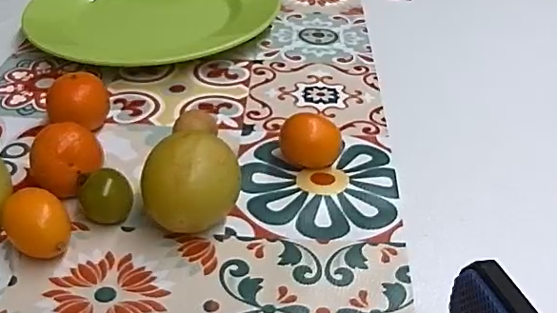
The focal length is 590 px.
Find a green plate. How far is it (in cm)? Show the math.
Position in the image: (145, 11)
Endpoints: (21, 22), (279, 1)
Span in the image = sqrt((279 - 21)**2 + (22 - 1)**2) = 259 px
True span ~ 21.4 cm
Distance from the camera = focal length * true span / span in the image = 590 * 21.4 / 259 = 48.7 cm
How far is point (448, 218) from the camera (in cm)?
28.6
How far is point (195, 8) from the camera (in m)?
0.51
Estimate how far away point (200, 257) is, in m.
0.27
